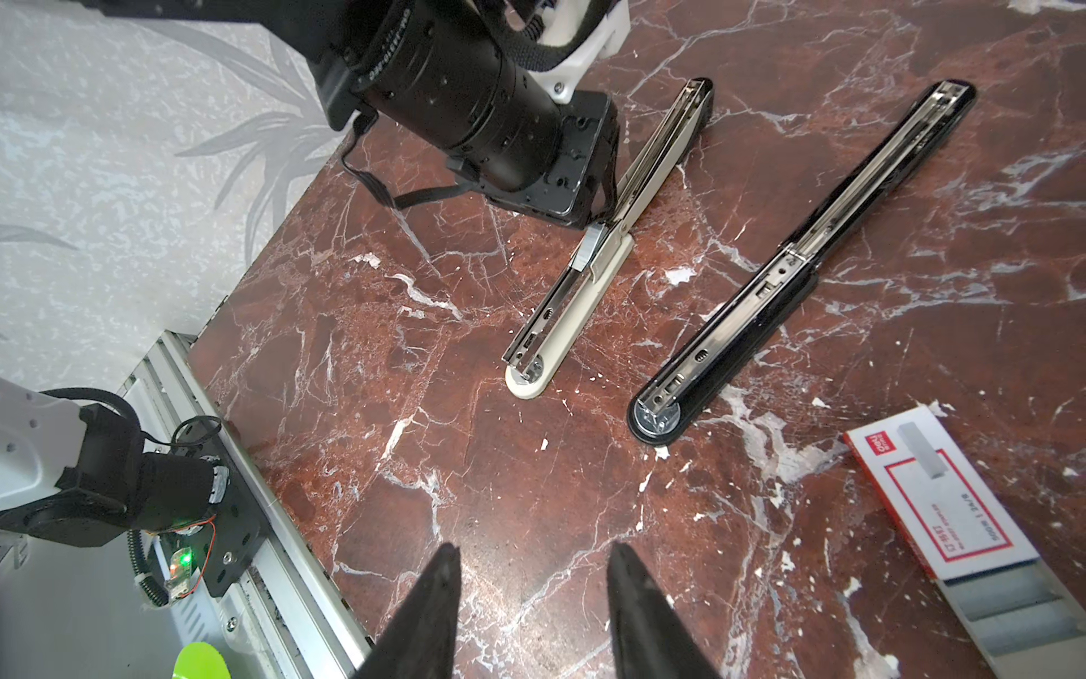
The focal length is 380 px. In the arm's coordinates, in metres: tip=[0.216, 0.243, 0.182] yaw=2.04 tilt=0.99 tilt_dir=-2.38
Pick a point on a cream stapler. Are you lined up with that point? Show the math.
Cream stapler: pixel (564, 317)
Where the gripper would land, going straight down: (636, 549)
Error right in the image ≈ -0.033 m
Error up in the image ≈ 0.154 m
Image right, in the arm's axes = (cos(yaw), sin(yaw)) = (cos(2.04), sin(2.04)) = (-0.452, 0.892)
Image up, in the arm's axes = (-sin(yaw), cos(yaw)) = (-0.892, -0.452)
Move = error right × image right + error up × image up = -0.033 × (-0.452, 0.892) + 0.154 × (-0.892, -0.452) = (-0.122, -0.099) m
New position = tip + move = (0.216, 0.243) + (-0.122, -0.099) = (0.094, 0.144) m
Distance to move = √((-0.122)² + (-0.099)²) = 0.157 m
Lined up (within 0.02 m)? 0.157 ≥ 0.02, so no
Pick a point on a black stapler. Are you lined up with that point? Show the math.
Black stapler: pixel (793, 259)
Where the gripper would land, going straight down: (636, 549)
Error right in the image ≈ 0.122 m
Error up in the image ≈ 0.152 m
Image right, in the arm's axes = (cos(yaw), sin(yaw)) = (cos(2.04), sin(2.04)) = (-0.452, 0.892)
Image up, in the arm's axes = (-sin(yaw), cos(yaw)) = (-0.892, -0.452)
Move = error right × image right + error up × image up = 0.122 × (-0.452, 0.892) + 0.152 × (-0.892, -0.452) = (-0.191, 0.040) m
New position = tip + move = (0.216, 0.243) + (-0.191, 0.040) = (0.025, 0.283) m
Distance to move = √((-0.191)² + 0.040²) = 0.195 m
Lined up (within 0.02 m)? 0.195 ≥ 0.02, so no
